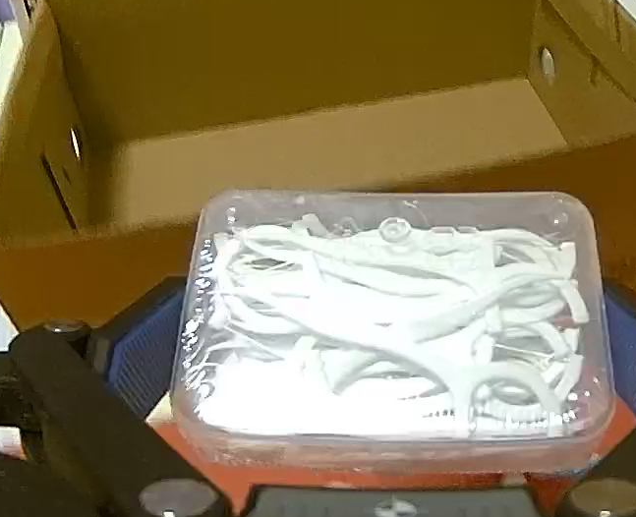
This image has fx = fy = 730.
I need to know: is the surface at (x=448, y=203) over 4in from the camera?

yes

Is the surface at (x=140, y=11) at a shallower depth than the surface at (x=160, y=271)?

no

What's the z-distance of the surface at (x=425, y=385) from the camera in inches? Digits only.

5.0

What is the distance between the camera and the surface at (x=413, y=218) in inches? Digits only.

5.8

At what distance from the camera does the surface at (x=468, y=383) appear in inches? Digits only.

5.0

Please give distance of the surface at (x=160, y=271) from the surface at (x=586, y=153). (in inches) Digits only.

7.2

How far do you reckon the surface at (x=413, y=218) is from the surface at (x=468, y=383) in inches? Digits only.

1.5

